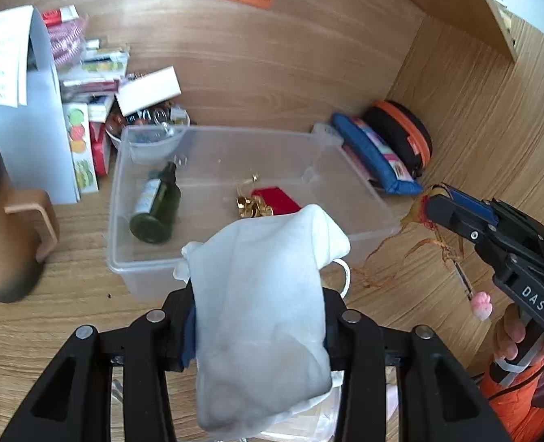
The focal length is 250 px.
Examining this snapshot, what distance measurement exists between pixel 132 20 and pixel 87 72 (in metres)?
0.116

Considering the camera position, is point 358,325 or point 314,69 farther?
point 314,69

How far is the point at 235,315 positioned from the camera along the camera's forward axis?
7.4 cm

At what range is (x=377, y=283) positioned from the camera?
0.923ft

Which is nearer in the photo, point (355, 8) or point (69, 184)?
point (69, 184)

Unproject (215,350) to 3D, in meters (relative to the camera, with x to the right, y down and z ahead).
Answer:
(-0.017, 0.041, 0.069)

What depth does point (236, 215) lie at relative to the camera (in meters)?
0.280

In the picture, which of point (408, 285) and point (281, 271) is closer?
point (281, 271)

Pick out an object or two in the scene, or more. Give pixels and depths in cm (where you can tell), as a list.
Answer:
- bench (31,329)
- green bottle (156,208): 19.9 cm
- white bag (260,309): 7.4 cm
- red pouch (275,199): 29.8 cm
- bin (352,183): 28.6 cm

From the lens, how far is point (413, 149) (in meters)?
0.369

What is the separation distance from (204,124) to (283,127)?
0.485 feet

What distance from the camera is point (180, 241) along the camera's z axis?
235 millimetres

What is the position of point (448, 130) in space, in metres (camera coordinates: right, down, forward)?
(0.328, -0.157, 0.350)

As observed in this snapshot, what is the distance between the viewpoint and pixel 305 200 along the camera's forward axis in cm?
33.3

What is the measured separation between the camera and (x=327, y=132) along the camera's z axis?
0.437 meters

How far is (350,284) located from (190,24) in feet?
1.225

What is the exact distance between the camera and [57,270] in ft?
0.538

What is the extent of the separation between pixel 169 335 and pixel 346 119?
457 millimetres
